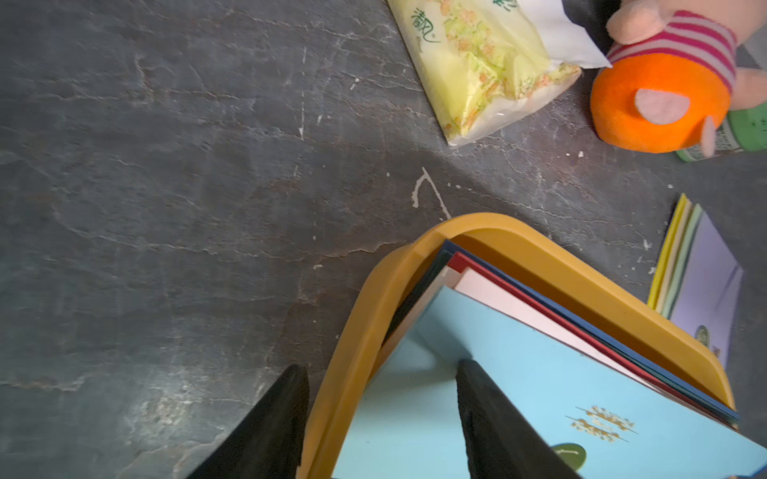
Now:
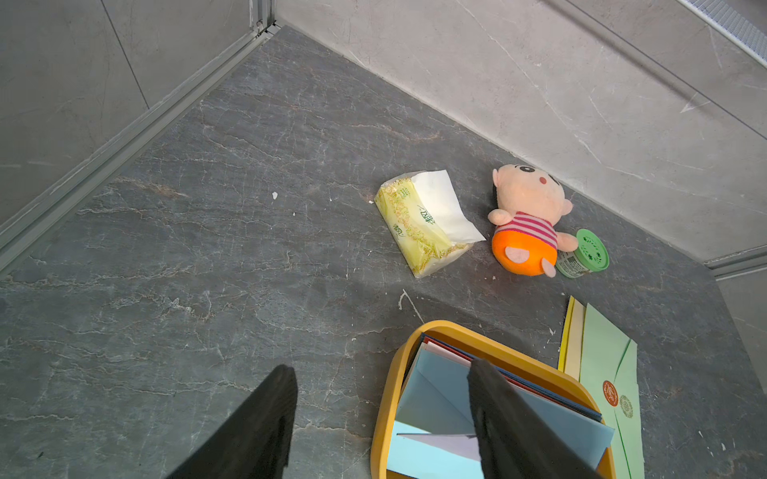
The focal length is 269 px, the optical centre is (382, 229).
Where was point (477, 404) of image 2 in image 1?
on the gripper
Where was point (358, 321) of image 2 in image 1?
[327, 231]
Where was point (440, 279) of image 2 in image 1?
[494, 151]
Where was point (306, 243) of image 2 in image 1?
[191, 39]
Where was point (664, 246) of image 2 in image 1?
out of view
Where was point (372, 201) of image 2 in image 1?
out of view
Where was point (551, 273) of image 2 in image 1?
[710, 149]
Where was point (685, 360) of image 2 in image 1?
out of view
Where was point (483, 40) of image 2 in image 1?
out of view
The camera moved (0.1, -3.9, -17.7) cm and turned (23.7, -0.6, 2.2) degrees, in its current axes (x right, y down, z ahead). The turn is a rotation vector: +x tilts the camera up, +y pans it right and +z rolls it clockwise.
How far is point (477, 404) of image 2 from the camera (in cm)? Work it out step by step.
Same point in image 1: it moves with the camera, so can't triangulate
Depth ≈ 8.9 cm
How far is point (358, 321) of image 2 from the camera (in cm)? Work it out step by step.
Same point in image 1: (327, 231)
Lens distortion: small
Corrected for the turn = (327, 231) rotated by (-23.7, 0.6, -2.2) degrees = (327, 352)
Disparity in x = 327 − 358 = -31 px
Pixels from centre = 327 − 382 = -55 px
Depth = (focal length × move right − pixels from centre × move ahead) / disparity = (269 × 0.1 − (-55) × (-17.7)) / (-31) = (26.9 − 973.5) / (-31) = -946.6 / (-31) = 30.5 cm
